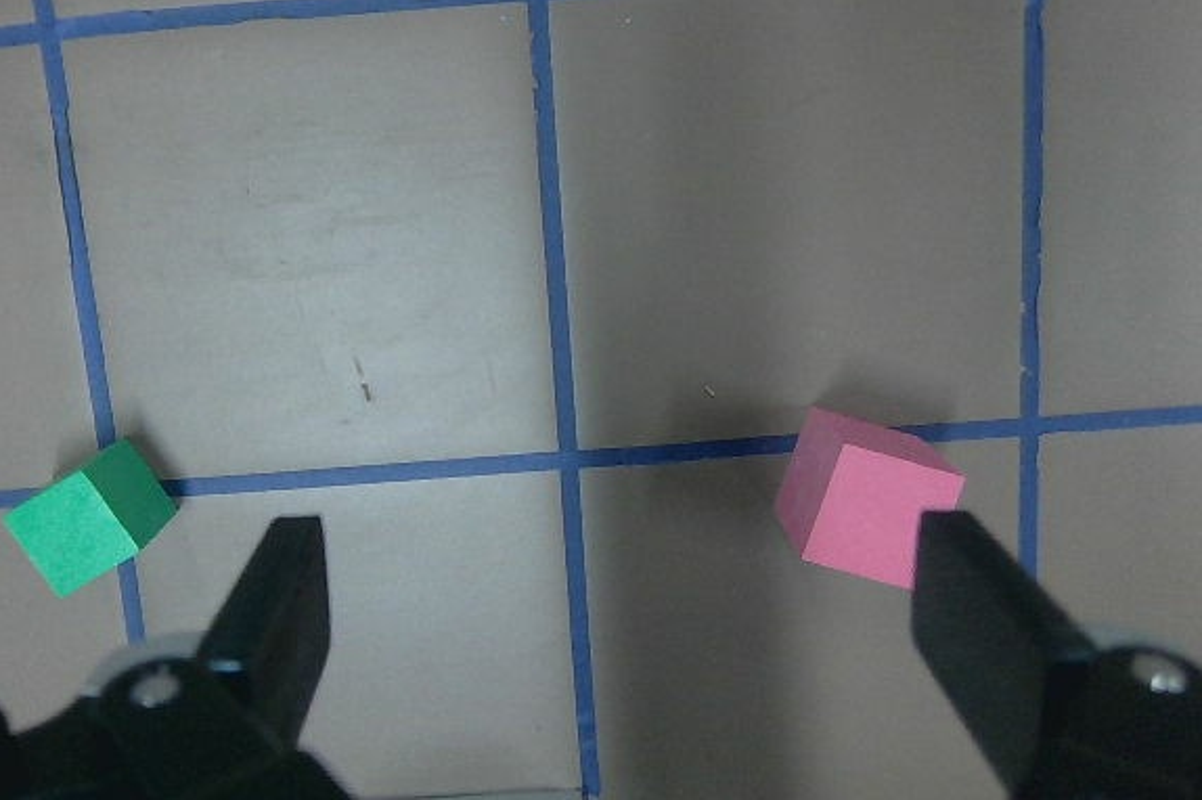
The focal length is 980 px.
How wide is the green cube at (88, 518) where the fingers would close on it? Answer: 0.049 metres
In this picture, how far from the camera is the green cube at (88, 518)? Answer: 0.460 metres
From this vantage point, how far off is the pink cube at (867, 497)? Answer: 0.446 metres
